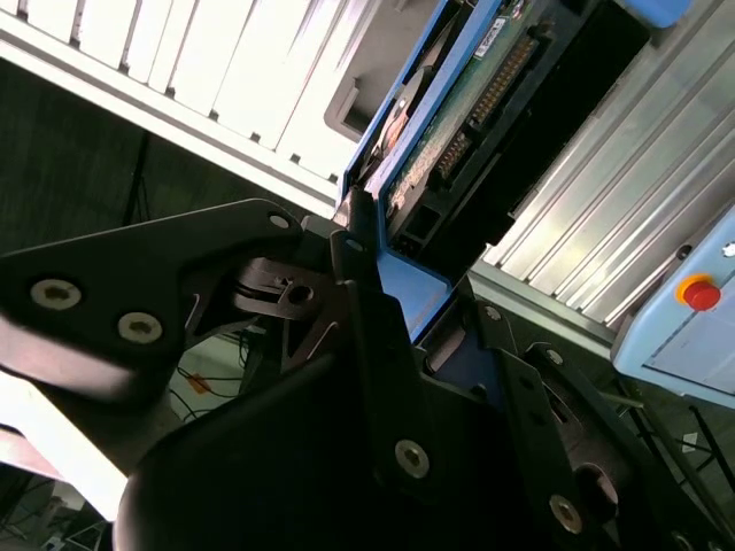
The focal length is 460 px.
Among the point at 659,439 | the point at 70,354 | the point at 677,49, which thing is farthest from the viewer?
the point at 659,439

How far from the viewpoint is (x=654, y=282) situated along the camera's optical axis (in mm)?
498

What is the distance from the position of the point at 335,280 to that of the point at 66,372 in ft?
0.181

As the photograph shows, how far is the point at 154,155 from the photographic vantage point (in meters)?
1.231

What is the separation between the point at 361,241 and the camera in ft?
0.395

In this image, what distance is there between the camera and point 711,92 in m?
0.394

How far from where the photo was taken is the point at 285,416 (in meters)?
0.069

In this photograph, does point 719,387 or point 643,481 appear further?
point 719,387

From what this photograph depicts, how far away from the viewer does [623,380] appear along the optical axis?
160.6cm

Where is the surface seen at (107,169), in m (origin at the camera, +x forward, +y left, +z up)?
(1.253, 0.720, 0.289)

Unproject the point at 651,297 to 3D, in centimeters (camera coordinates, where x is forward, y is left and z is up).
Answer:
(46.8, -29.7, -2.6)

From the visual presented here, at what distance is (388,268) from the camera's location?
0.133 m

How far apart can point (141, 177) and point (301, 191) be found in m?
1.004

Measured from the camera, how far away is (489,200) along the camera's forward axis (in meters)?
0.127

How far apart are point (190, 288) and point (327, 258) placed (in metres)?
0.036

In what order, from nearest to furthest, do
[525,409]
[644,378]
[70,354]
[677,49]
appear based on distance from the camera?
[70,354], [525,409], [677,49], [644,378]

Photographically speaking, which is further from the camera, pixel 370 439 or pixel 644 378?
pixel 644 378

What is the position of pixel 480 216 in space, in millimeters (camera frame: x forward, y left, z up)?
(129, -32, 16)

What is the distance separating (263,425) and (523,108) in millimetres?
98

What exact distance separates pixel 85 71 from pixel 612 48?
1.376 ft

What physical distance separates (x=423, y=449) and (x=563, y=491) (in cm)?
2.7

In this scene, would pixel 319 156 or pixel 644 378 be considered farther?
pixel 644 378

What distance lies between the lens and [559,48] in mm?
107
